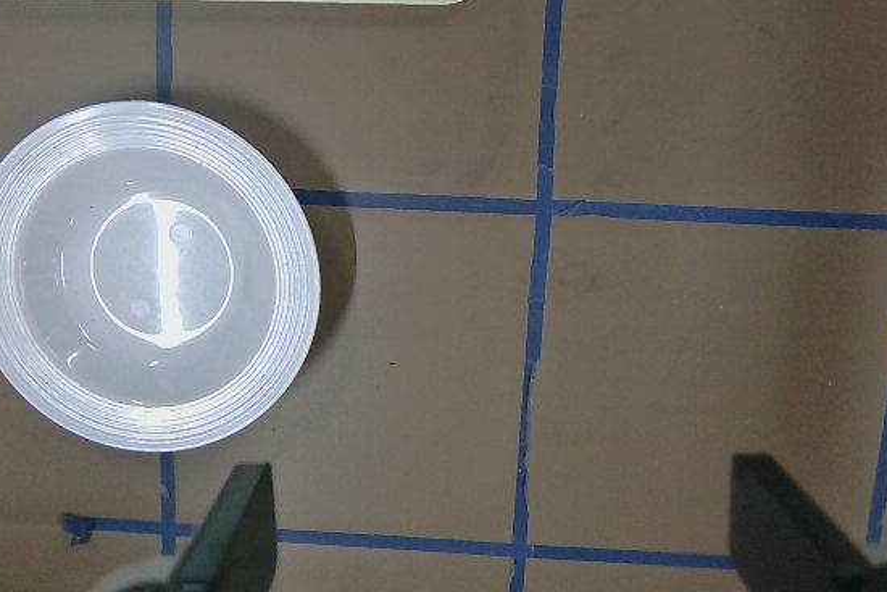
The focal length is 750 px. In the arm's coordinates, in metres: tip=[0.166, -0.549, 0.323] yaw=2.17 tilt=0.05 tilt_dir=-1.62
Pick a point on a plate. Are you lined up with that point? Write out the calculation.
Plate: pixel (142, 270)
Where the gripper would land: (481, 251)
Gap right in the image: about -0.222 m
Gap up in the image: about -0.007 m
Image right, in the arm's axes = (cos(yaw), sin(yaw)) = (cos(2.17), sin(2.17)) = (-0.564, 0.826)
Image up, in the arm's axes = (-sin(yaw), cos(yaw)) = (-0.826, -0.564)
Move = gap right * image right + gap up * image up = -0.222 * (-0.564, 0.826) + (-0.007) * (-0.826, -0.564) = (0.131, -0.179) m
New position = tip + move = (0.166, -0.549) + (0.131, -0.179) = (0.297, -0.728) m
Length of the move = sqrt(0.131^2 + (-0.179)^2) = 0.222 m
Lined up (within 0.02 m)? 0.222 >= 0.02, so no
